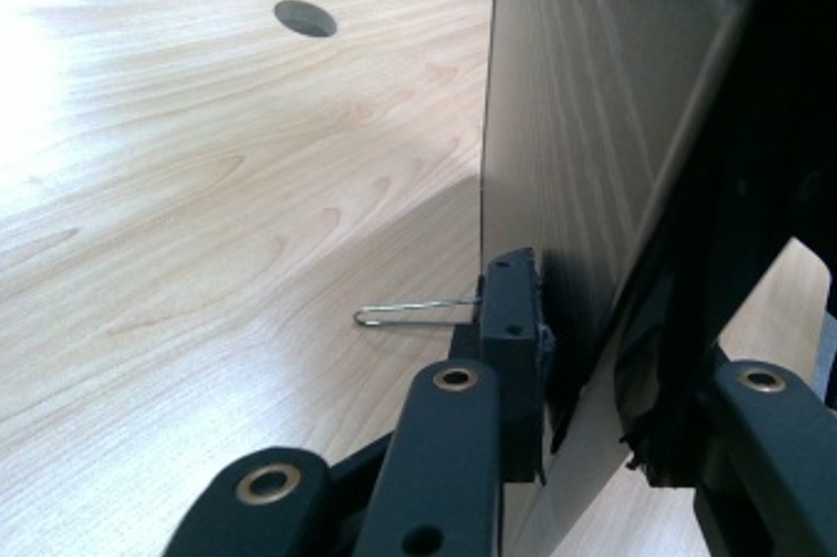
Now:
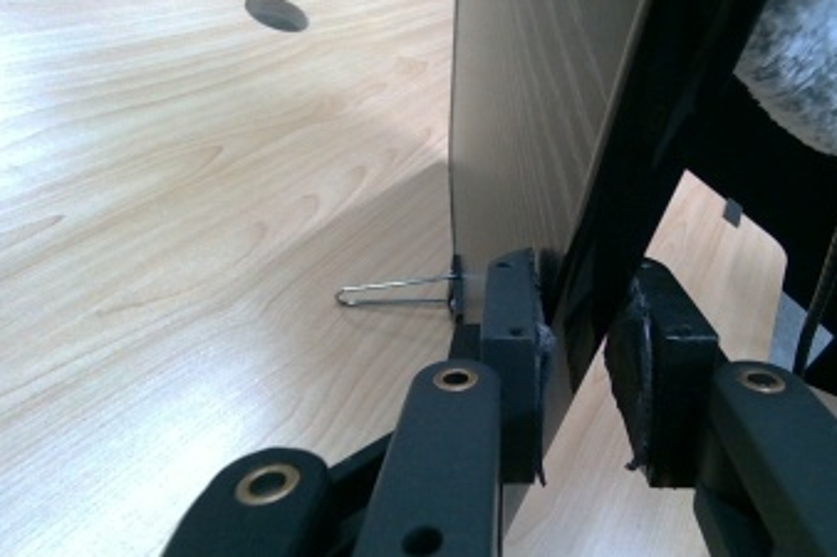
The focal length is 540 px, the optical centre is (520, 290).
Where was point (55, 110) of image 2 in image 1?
[78, 119]
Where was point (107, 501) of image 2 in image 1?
[106, 536]
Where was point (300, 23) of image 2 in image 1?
[329, 28]
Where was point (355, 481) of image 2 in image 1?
on the gripper
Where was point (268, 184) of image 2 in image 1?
[289, 196]
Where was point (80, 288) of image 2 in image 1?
[92, 305]
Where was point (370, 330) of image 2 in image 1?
[388, 352]
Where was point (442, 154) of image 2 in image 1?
[470, 163]
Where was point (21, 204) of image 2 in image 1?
[37, 216]
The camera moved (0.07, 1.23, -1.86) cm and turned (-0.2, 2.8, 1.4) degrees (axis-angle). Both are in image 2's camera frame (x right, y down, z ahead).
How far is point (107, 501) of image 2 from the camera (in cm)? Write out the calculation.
In image 1: (106, 536)
Lens distortion: small
Without the rotation = (106, 536) rotated by (0.2, -2.8, -1.4) degrees = (70, 554)
Disparity in y = 554 - 501 = 53 px
Pixels from centre = 554 - 290 = 264 px
Depth = (focal length · move down - pixels from centre · move ahead) / disparity = (540 · 1.23 - 264 · (-1.86)) / 53 = (664.2 - (-491.04)) / 53 = 1155.24 / 53 = 21.8 cm
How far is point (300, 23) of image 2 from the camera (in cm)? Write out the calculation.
In image 1: (329, 28)
Lens distortion: small
Without the rotation = (329, 28) rotated by (0.2, -2.8, -1.4) degrees = (292, 26)
Disparity in x = 292 - 300 = -8 px, too small to triangulate
Depth by eye ≈ 45.2 cm
